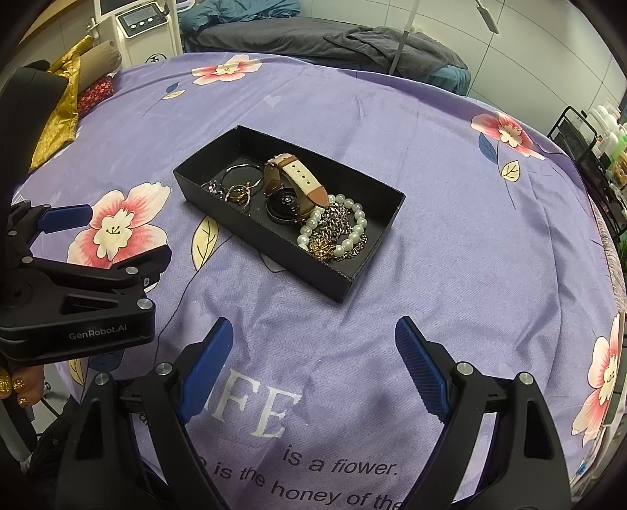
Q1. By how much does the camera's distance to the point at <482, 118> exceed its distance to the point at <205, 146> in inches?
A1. 4.0 inches

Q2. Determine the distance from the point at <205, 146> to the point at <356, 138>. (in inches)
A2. 7.3 inches

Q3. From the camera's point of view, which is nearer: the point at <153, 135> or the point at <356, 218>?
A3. the point at <356, 218>

